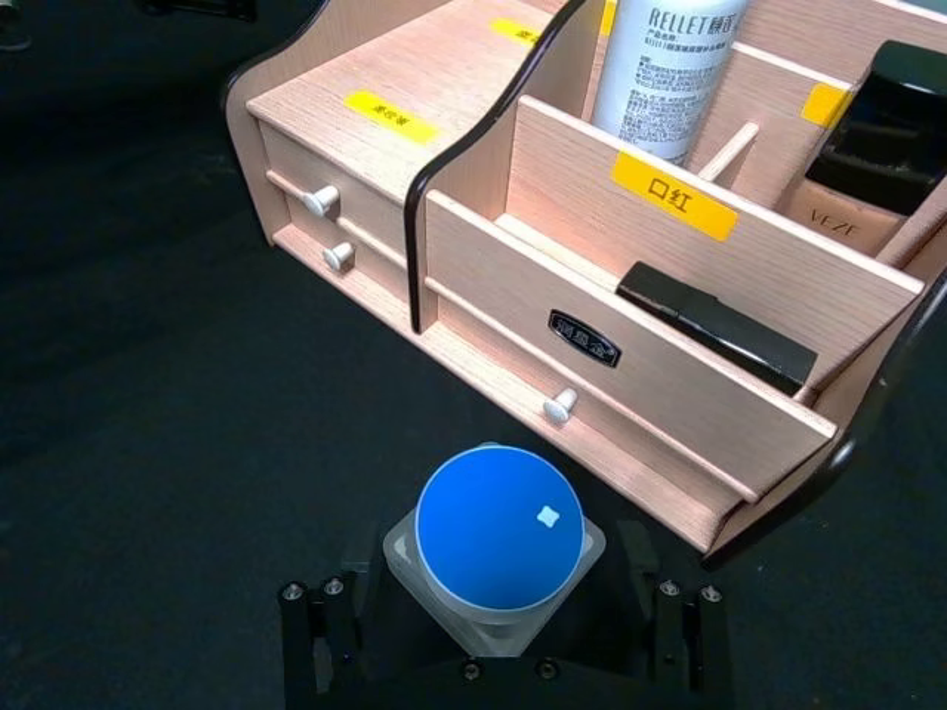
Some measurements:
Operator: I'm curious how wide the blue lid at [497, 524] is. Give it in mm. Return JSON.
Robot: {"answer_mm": 52}
